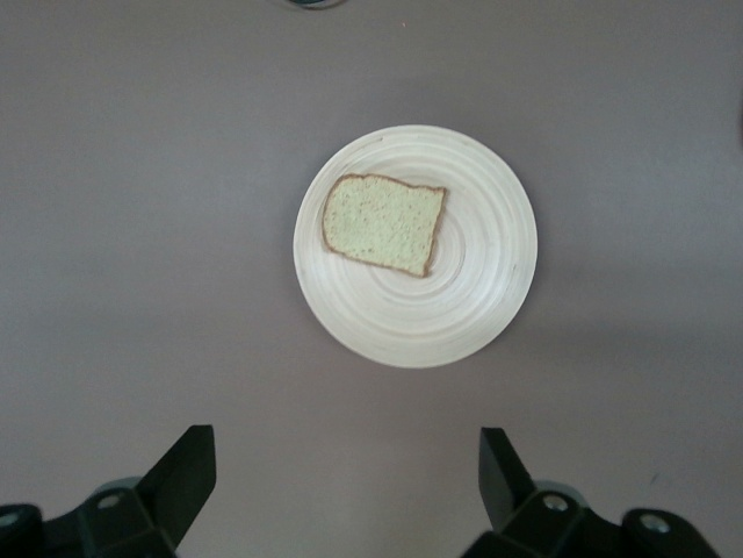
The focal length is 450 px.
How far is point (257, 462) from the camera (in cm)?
66.8
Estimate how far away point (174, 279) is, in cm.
64.1
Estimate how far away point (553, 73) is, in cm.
54.9
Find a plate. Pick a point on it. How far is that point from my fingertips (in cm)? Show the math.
Where the fingertips would meet: pixel (346, 454), depth ~ 16.4 cm
Plate: pixel (401, 320), depth ~ 60.3 cm
Ahead = object depth - fingertip depth = 60.3 - 16.4 = 43.9 cm
Right of the fingertips ~ 4.5 cm
Down from the fingertips ~ -1.4 cm
Total distance = sqrt(ahead**2 + right**2 + down**2) = sqrt(43.9**2 + 4.5**2 + (-1.4)**2) = 44.2 cm
